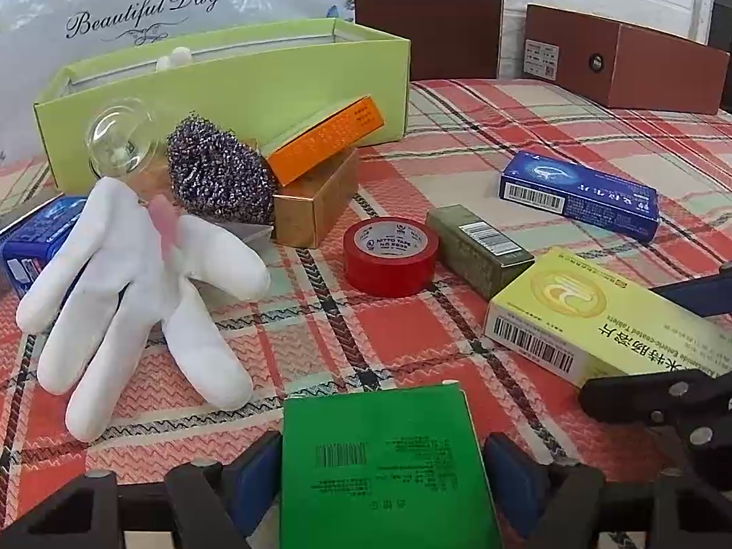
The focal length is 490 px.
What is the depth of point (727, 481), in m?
0.105
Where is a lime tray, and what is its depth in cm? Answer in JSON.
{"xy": [235, 95], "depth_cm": 29.4}
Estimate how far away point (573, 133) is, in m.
0.432
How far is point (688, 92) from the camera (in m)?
0.533
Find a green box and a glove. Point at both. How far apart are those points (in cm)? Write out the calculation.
Green box: at (386, 483), depth ~ 12.4 cm
Glove: at (143, 286), depth ~ 18.2 cm
Difference across the image ~ 11.4 cm
Depth difference = 18.2 - 12.4 = 5.8 cm
Distance = sqrt(difference across the image**2 + depth difference**2) = sqrt(11.4**2 + 5.8**2) = 12.8 cm
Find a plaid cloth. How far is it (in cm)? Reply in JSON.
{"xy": [406, 325], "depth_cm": 21.0}
